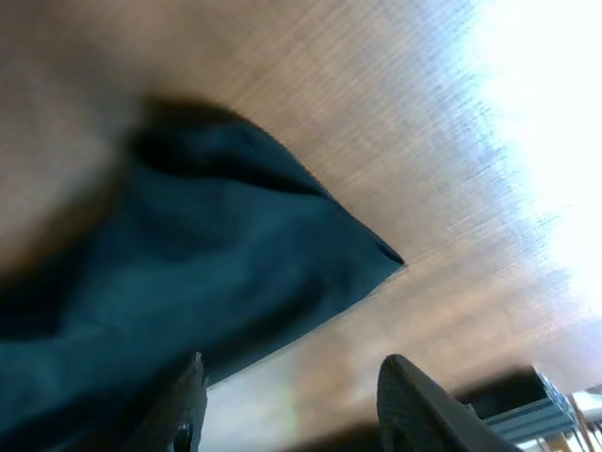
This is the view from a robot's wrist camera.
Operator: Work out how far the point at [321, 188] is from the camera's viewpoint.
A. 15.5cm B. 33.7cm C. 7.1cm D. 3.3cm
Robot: A. 15.5cm
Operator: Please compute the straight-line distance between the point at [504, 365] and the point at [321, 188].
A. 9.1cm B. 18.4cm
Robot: B. 18.4cm
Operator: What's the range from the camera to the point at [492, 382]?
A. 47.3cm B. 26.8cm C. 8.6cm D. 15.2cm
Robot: B. 26.8cm
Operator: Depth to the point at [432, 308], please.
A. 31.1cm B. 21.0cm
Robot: B. 21.0cm
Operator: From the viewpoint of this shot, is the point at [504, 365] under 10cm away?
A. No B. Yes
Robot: A. No
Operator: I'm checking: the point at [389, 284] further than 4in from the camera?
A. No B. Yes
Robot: B. Yes
